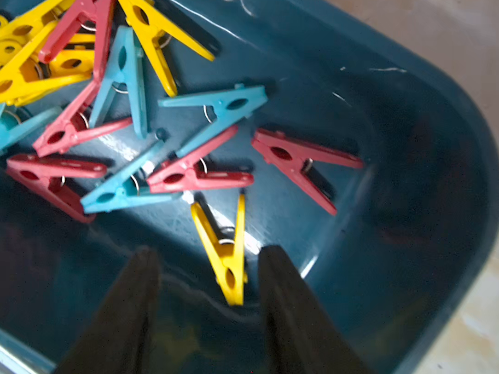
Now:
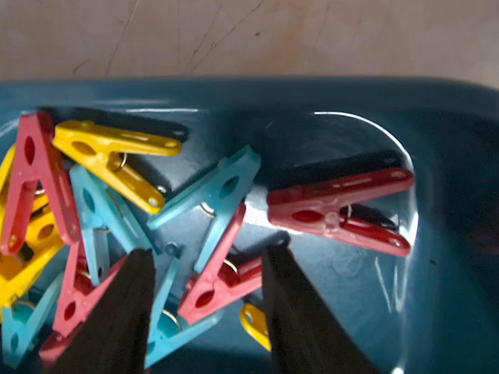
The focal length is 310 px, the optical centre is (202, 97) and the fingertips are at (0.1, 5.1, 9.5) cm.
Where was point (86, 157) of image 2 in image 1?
[139, 23]
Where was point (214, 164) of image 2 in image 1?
[230, 84]
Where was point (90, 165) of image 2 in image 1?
[139, 31]
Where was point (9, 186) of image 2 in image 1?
[66, 10]
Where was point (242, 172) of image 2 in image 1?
[252, 98]
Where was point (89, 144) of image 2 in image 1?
[147, 14]
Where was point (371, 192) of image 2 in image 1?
[331, 159]
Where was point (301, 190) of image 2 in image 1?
[284, 134]
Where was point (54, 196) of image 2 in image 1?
[102, 38]
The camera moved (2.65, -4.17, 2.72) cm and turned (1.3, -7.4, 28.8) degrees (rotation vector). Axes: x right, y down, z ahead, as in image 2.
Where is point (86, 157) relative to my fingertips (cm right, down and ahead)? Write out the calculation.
In image 1: (139, 23)
Lens distortion: small, but non-square pixels can throw off triangulation
Estimated depth ≈ 13.6 cm
Right of the camera = (x − centre x) × depth ÷ focal length = (86 − 202) × 13.6 ÷ 310 = -5.1 cm
Down from the camera = (y − centre y) × depth ÷ focal length = (157 − 97) × 13.6 ÷ 310 = 2.6 cm
From the fingertips = (right, down, depth) − fingertips = (-5.1, 2.6, 13.6) − (0.1, 5.1, 9.5) = (-5.2, -2.5, 4.1) cm
Between the fingers? no
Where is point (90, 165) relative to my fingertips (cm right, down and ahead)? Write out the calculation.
In image 1: (139, 31)
Lens distortion: small, but non-square pixels can throw off triangulation
Estimated depth ≈ 13.6 cm
Right of the camera ≈ -4.9 cm
Down from the camera ≈ 2.8 cm
From the fingertips = (right, down, depth) − fingertips = (-4.9, 2.8, 13.6) − (0.1, 5.1, 9.5) = (-5.0, -2.3, 4.1) cm
Between the fingers? no
